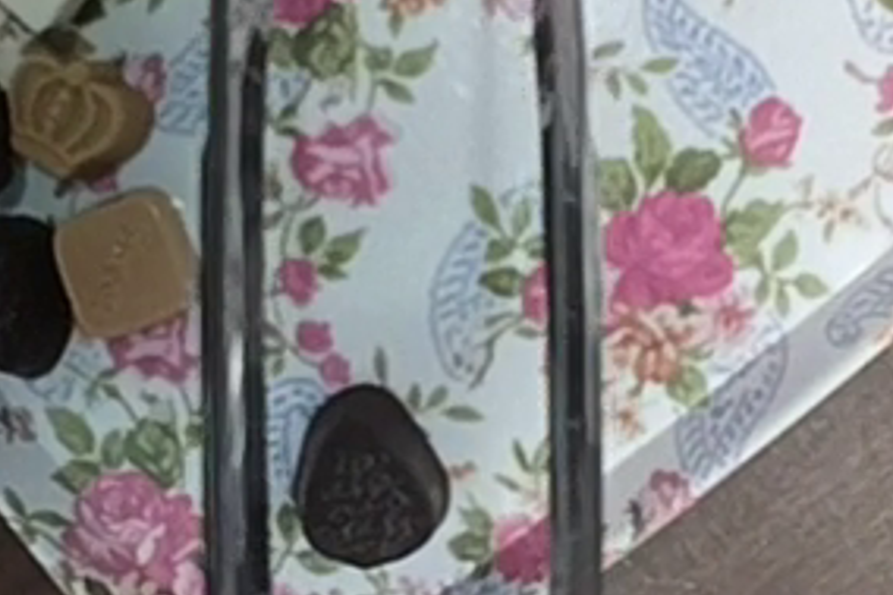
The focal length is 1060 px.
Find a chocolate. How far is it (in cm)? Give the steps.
Pixel: (372, 486)
Edge pixels: (318, 412), (407, 553)
Span in pixels = sqrt((407 - 318)^2 + (553 - 412)^2) = 167 px
True span: about 3.2 cm
Depth = focal length * true span / span in pixels = 1060 * 3.2 / 167 = 20.3 cm
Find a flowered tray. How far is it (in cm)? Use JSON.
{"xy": [819, 118], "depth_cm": 19.3}
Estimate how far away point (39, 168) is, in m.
0.196
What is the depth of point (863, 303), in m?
0.189
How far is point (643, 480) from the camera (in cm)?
19.6
